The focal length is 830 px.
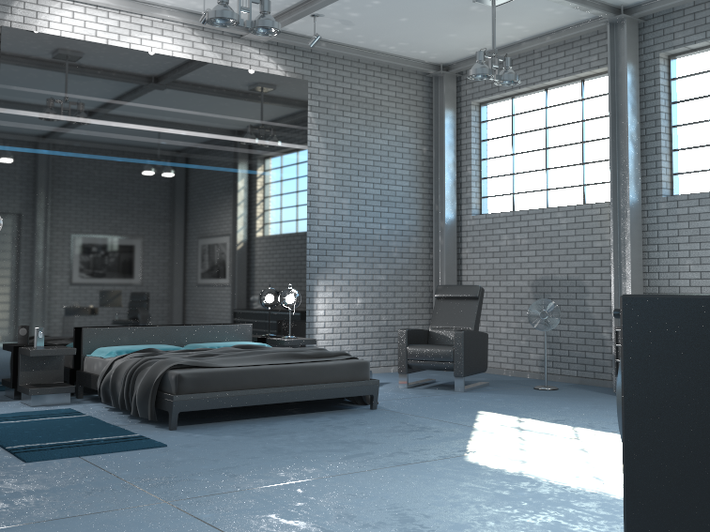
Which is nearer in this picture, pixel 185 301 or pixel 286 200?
pixel 185 301

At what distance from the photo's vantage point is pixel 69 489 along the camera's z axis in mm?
4403

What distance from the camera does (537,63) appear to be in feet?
32.4

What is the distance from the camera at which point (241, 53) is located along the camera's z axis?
9.39 meters

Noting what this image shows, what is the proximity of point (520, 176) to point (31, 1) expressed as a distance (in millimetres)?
5885

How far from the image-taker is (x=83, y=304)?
816 centimetres

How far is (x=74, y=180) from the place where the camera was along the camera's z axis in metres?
8.13

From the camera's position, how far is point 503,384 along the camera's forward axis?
928cm

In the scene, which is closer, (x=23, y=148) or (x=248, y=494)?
(x=248, y=494)

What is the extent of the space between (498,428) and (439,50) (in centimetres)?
548

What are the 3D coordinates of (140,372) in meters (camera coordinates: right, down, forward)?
(-1.70, 0.85, 6.66)

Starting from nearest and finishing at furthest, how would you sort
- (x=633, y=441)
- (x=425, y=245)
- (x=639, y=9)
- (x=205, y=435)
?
(x=633, y=441), (x=205, y=435), (x=639, y=9), (x=425, y=245)

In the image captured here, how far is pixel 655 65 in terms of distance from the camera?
28.1 feet

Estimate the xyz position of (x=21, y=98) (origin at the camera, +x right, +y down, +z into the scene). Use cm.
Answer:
(-316, -158, 784)

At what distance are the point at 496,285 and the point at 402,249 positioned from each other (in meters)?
1.28

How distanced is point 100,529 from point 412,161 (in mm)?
7808

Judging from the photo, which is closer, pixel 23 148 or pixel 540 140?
pixel 23 148

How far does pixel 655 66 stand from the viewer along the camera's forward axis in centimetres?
856

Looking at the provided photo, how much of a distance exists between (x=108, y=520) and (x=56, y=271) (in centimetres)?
467

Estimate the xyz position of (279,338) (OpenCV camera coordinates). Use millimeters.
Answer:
(-834, 795, 9240)

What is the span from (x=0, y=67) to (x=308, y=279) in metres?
4.02

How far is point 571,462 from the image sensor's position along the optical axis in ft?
16.8

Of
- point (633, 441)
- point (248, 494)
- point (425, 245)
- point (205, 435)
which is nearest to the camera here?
point (633, 441)
